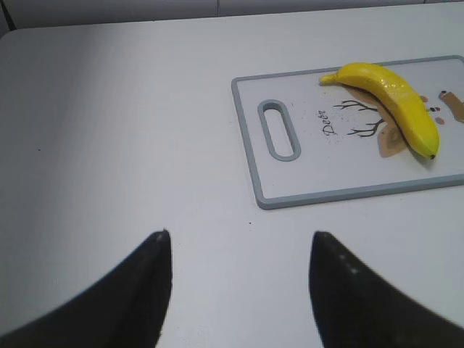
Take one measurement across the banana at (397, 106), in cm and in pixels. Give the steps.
Actual size ≈ 16.2 cm
Endpoints: (342, 67), (439, 136)
Size in pixels = sqrt((439 - 342)^2 + (136 - 67)^2) = 119 px
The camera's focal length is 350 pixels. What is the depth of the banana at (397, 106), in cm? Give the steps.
Depth = focal length * actual size / size in pixels = 350 * 16.2 / 119 = 47.6 cm
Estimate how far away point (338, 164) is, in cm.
42.4
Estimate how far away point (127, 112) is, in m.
0.50
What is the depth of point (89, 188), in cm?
41.4
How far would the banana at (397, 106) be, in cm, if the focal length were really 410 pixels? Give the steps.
Depth = focal length * actual size / size in pixels = 410 * 16.2 / 119 = 55.8 cm
